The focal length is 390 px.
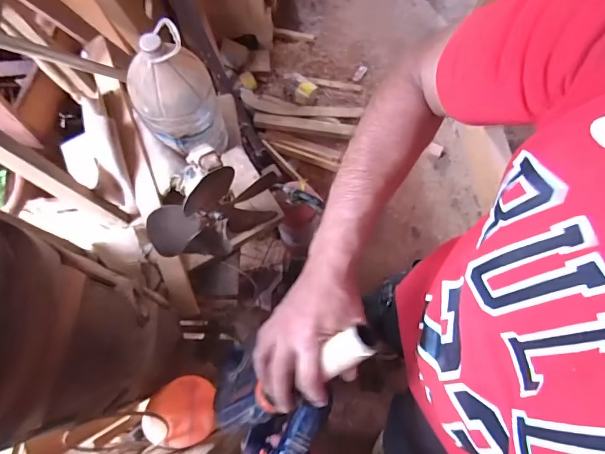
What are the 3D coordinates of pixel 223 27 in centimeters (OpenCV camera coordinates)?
(-32.9, -82.6, 160.0)

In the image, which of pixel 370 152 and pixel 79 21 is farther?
pixel 79 21

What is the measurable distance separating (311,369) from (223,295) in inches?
26.65

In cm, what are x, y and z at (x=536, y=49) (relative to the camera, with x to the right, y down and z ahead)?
(16.3, -12.4, 26.6)

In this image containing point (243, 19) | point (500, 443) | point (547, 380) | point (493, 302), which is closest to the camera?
point (547, 380)

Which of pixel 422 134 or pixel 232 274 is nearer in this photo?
pixel 422 134

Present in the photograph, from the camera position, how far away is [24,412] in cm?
44.0

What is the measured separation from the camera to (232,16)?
1.567 m

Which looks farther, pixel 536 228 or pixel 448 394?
pixel 448 394

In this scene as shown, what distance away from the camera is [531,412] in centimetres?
27.7

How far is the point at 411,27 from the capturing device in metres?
1.881

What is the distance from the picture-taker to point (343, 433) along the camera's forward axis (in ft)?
4.495

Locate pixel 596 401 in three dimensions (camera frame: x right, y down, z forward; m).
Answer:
(0.171, 0.101, 0.225)

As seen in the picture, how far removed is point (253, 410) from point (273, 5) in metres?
1.749

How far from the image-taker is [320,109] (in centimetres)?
165.1

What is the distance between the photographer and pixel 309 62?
171.7cm

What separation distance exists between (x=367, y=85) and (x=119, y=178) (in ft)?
3.866

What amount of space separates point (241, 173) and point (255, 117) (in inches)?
23.42

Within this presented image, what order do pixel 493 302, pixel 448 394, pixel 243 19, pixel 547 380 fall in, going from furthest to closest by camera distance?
pixel 243 19, pixel 448 394, pixel 493 302, pixel 547 380

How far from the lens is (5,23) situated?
79.5 cm

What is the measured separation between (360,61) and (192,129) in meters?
1.093

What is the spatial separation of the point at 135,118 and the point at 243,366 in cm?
73.3

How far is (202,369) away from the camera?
0.962 metres
